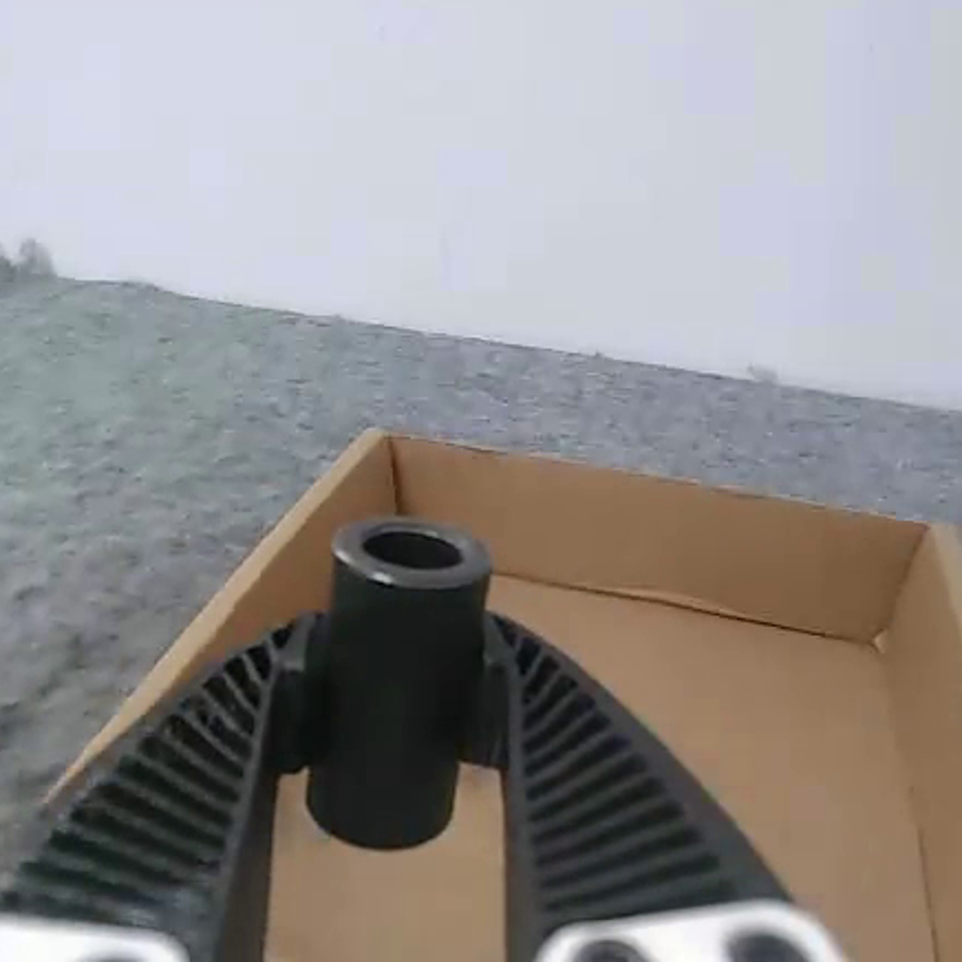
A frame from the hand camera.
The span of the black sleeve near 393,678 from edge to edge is 1.8 centimetres.
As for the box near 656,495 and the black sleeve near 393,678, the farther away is the box.
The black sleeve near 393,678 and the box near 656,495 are 16.8 centimetres apart.
